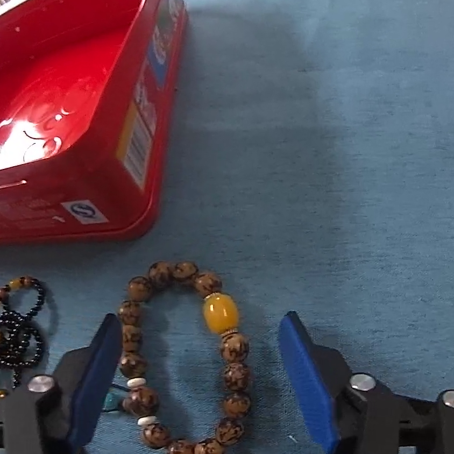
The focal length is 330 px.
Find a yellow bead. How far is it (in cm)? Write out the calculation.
Position in the image: (220, 307)
Opposite edges: (213, 293), (227, 330)
Apparent size = √((227 − 213)² + (330 − 293)²) = 40 px
Actual size ≈ 1.6 cm
Depth = focal length × actual size ÷ apparent size = 330 × 1.6 ÷ 40 = 13.2 cm
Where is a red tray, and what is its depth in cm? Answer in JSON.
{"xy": [37, 133], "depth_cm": 22.2}
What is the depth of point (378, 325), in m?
0.118
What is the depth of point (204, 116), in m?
0.185
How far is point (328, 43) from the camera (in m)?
0.192
